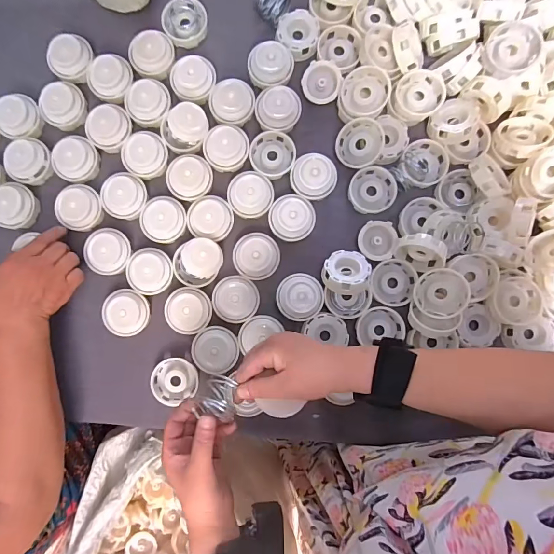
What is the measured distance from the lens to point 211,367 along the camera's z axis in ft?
1.521

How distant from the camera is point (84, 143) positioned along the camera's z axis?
0.477 m

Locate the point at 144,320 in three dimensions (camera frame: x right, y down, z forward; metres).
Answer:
(-0.176, 0.058, 0.467)

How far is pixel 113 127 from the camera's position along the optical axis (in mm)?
484

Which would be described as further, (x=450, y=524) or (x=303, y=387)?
(x=303, y=387)

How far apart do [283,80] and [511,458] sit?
0.495 m

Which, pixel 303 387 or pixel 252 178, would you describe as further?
pixel 252 178

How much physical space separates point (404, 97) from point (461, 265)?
0.759 feet

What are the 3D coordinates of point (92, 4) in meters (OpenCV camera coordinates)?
(-0.262, -0.383, 0.519)

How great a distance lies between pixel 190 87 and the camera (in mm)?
497

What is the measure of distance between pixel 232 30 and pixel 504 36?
34.2 centimetres

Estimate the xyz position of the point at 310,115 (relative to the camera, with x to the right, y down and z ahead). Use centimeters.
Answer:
(4.3, -22.1, 52.4)

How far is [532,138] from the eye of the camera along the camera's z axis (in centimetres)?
49.0

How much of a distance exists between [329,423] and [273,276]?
21.0 centimetres

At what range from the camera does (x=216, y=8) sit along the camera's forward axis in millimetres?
529

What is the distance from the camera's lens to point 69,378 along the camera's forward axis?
1.531 feet

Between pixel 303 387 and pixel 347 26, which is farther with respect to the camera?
pixel 347 26

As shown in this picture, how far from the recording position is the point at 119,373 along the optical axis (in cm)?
47.5

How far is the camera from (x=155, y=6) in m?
0.514

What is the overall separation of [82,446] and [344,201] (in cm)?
56.9

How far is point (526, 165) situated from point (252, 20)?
40.9cm

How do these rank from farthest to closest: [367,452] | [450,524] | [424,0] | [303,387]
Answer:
[424,0]
[367,452]
[303,387]
[450,524]

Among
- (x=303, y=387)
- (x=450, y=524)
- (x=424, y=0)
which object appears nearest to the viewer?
(x=450, y=524)
